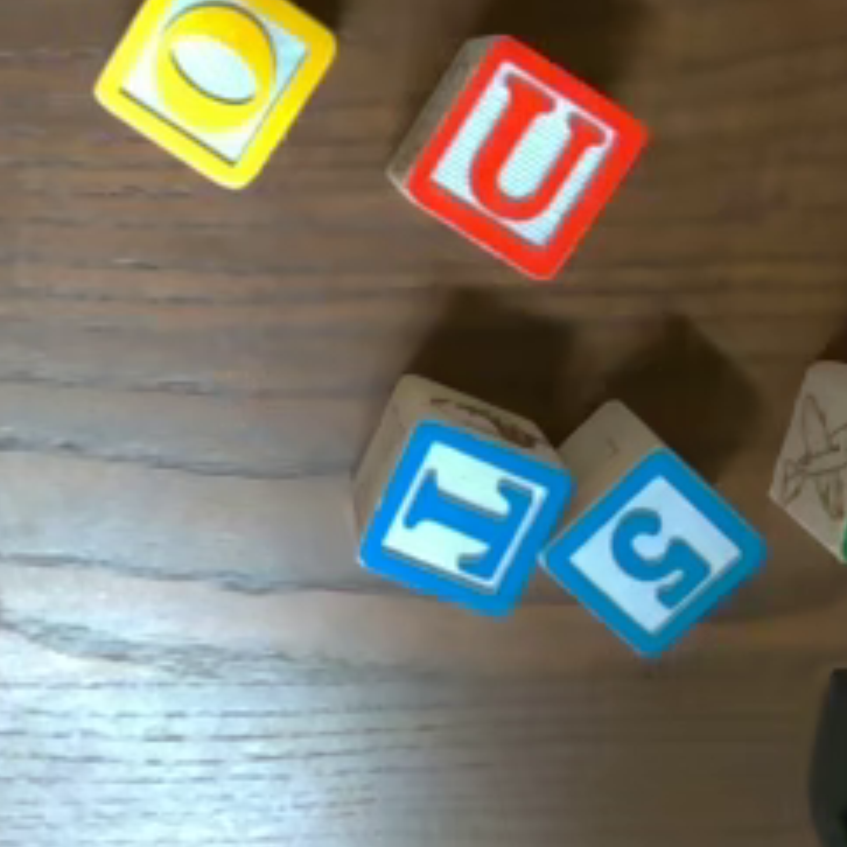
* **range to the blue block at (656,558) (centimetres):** 20.2
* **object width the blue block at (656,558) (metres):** 0.030
